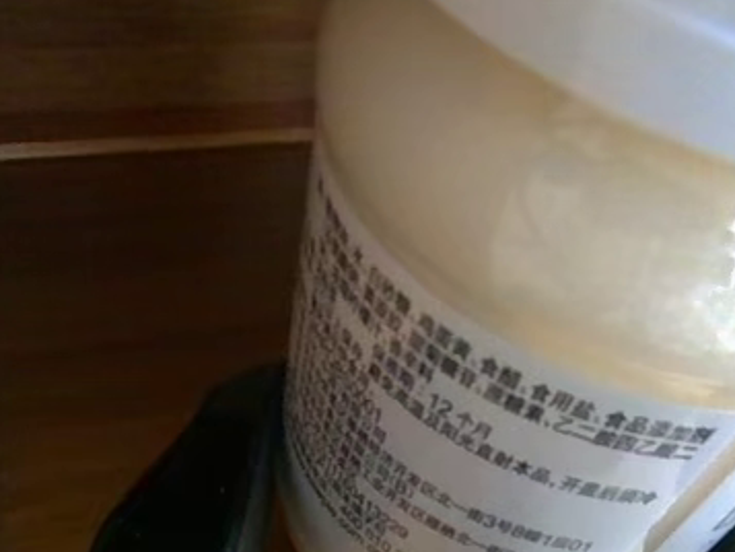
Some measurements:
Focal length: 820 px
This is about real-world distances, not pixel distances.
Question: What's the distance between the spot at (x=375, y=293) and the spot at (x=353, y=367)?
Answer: 0.009 metres

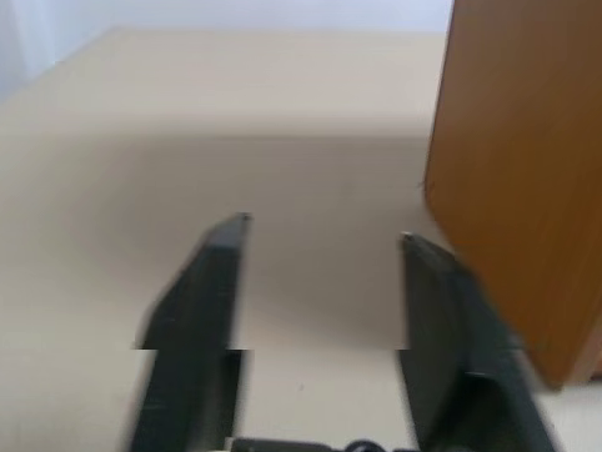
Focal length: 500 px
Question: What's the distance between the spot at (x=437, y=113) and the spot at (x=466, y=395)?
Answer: 0.228 metres

